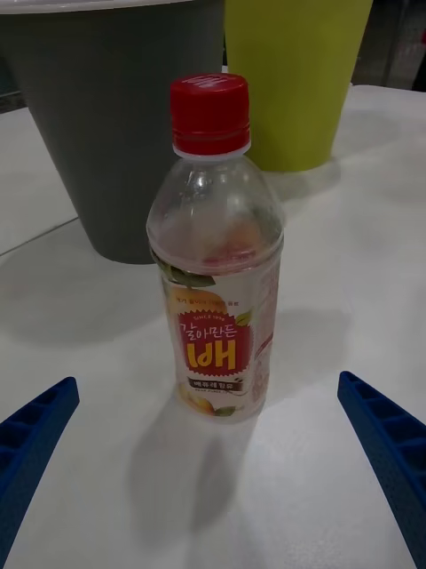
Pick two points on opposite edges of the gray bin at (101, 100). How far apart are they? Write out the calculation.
Real size ≈ 22.7 cm
Edges: (110, 9), (128, 262)
Size in pixels = sqrt((128 - 110)^2 + (262 - 9)^2) = 254 px
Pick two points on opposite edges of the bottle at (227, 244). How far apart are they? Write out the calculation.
Real size ≈ 6.3 cm
Edges: (155, 258), (282, 235)
Size in pixels = sqrt((282 - 155)^2 + (258 - 235)^2) = 129 px
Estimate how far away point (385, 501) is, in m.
0.21
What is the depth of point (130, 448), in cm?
24.1
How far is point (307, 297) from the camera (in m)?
0.34
